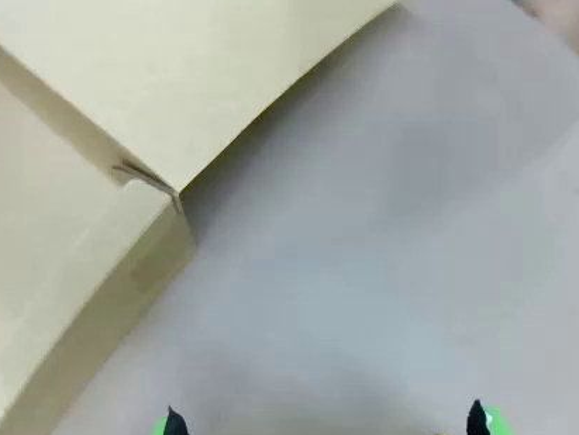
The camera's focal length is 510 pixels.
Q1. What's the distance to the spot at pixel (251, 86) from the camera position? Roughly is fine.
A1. 20 centimetres

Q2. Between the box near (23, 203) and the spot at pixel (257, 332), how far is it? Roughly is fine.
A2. 14 centimetres

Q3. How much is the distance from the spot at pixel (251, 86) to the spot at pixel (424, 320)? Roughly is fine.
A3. 15 centimetres

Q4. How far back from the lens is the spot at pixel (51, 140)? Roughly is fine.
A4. 26 centimetres

